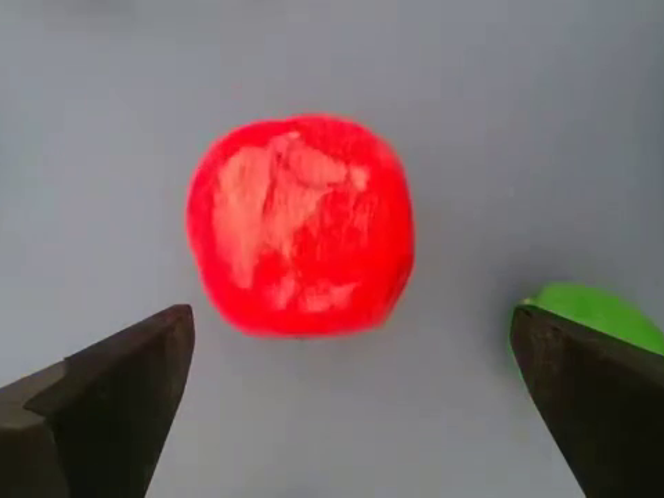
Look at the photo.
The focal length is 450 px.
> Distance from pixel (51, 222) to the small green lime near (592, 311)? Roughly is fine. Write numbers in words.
Two hundred twenty-four millimetres
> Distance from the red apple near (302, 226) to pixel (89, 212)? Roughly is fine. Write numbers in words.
One hundred twenty-one millimetres
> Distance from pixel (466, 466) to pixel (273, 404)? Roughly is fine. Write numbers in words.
Ninety millimetres
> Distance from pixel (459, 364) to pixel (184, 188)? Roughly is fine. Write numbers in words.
One hundred forty-four millimetres
